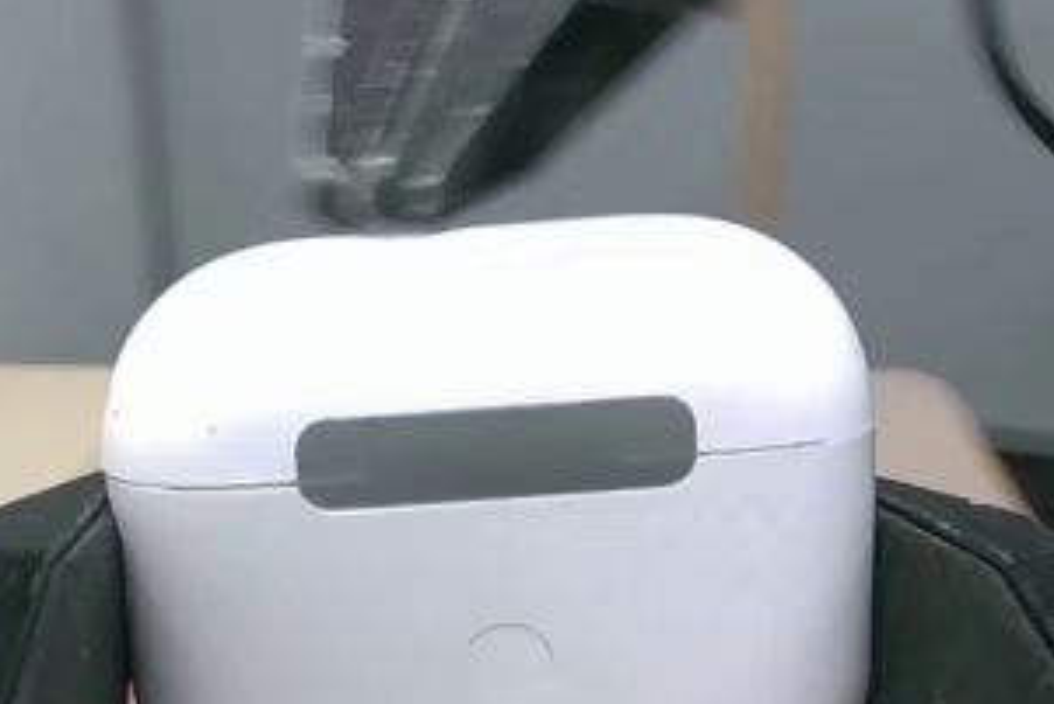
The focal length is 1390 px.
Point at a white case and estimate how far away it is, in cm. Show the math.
Position in the image: (488, 523)
Endpoints: (128, 574), (872, 517)
Span in pixels = √((872 - 128)² + (574 - 517)²) = 746 px
True span ≈ 4.9 cm
Depth = focal length · true span / span in pixels = 1390 · 4.9 / 746 = 9.1 cm
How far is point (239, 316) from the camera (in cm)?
9.0
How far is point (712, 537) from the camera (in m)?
0.087
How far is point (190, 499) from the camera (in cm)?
8.8
